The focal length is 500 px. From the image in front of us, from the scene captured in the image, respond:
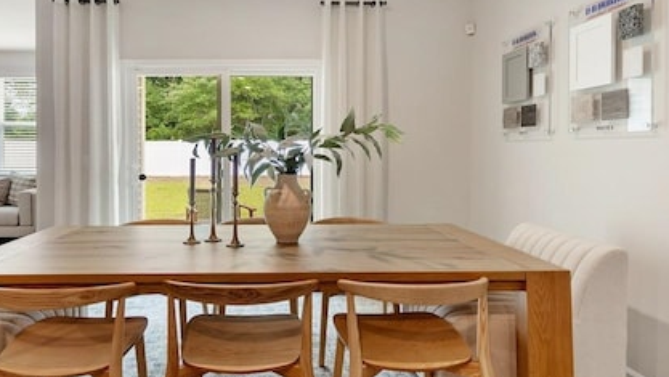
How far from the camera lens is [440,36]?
439 centimetres

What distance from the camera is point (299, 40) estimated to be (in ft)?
13.8

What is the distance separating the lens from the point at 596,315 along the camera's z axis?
2195mm

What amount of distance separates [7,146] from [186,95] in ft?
13.2

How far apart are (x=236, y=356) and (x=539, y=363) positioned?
1.05 meters

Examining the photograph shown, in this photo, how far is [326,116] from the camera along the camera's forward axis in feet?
13.9

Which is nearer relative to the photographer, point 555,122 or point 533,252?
point 533,252

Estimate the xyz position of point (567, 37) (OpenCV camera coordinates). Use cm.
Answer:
(136, -90, 307)

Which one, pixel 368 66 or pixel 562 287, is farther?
pixel 368 66

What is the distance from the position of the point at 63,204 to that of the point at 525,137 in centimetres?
359

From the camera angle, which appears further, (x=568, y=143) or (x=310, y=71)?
(x=310, y=71)

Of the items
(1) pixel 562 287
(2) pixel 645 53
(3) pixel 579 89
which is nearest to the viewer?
(1) pixel 562 287

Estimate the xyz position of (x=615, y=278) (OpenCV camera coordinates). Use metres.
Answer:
(1.10, 0.35, 2.18)

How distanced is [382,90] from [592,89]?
69.6 inches

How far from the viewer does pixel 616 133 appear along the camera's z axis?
2682 mm

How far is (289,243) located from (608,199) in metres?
1.71

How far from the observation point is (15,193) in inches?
227

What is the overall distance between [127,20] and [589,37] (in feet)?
11.2

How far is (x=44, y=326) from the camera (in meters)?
1.83

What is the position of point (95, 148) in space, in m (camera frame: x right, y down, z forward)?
(-2.01, -0.33, 3.94)

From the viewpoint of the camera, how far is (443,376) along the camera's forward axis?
2.23 meters

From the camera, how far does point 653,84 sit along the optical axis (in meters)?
2.42

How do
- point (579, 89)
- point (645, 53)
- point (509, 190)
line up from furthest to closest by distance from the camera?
point (509, 190) → point (579, 89) → point (645, 53)
